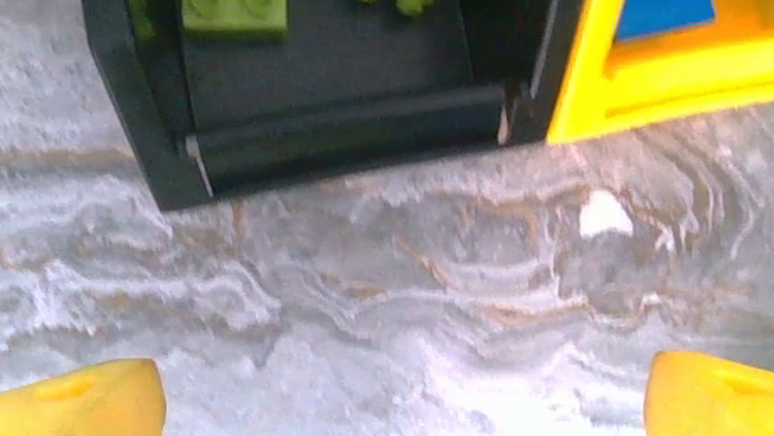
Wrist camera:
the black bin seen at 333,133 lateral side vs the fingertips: left
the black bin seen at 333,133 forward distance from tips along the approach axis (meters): 0.10
